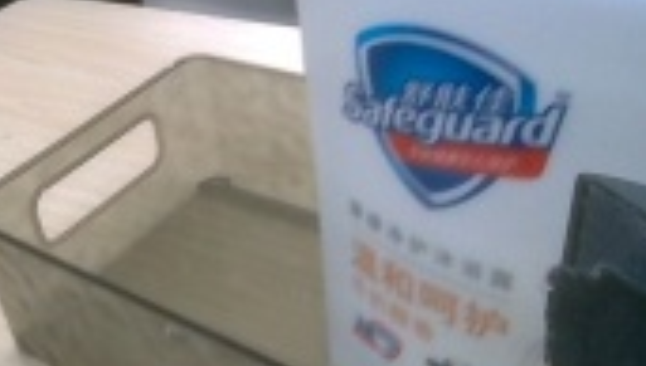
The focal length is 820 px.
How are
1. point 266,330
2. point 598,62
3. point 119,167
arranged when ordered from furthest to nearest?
1. point 119,167
2. point 266,330
3. point 598,62

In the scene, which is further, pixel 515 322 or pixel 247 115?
pixel 247 115

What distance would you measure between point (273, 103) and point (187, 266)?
90 mm

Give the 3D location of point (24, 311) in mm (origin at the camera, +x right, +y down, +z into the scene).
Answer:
(-123, 53, 323)

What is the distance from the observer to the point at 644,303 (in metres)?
0.088

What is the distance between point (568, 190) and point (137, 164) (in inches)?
13.63

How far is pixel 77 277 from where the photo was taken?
27.5 centimetres

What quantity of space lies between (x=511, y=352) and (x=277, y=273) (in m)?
0.206

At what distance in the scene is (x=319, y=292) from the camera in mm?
378

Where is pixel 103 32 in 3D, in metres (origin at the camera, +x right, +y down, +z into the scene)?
(-0.175, -0.121, 0.636)

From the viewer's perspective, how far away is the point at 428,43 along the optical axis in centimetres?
16.2

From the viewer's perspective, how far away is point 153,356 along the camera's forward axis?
278 mm

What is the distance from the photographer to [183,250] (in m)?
0.403

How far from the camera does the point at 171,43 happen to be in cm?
60.6

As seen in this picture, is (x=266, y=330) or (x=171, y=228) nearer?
(x=266, y=330)

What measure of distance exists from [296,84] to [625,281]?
311 mm

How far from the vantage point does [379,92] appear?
0.177 metres

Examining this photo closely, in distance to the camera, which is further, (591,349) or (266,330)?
(266,330)

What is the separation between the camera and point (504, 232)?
175 mm

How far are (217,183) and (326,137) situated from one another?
0.248 m

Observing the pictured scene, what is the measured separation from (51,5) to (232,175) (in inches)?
13.72

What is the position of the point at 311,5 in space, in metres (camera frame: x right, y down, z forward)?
(-0.003, -0.040, 0.188)

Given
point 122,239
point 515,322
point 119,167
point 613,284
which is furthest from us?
point 119,167
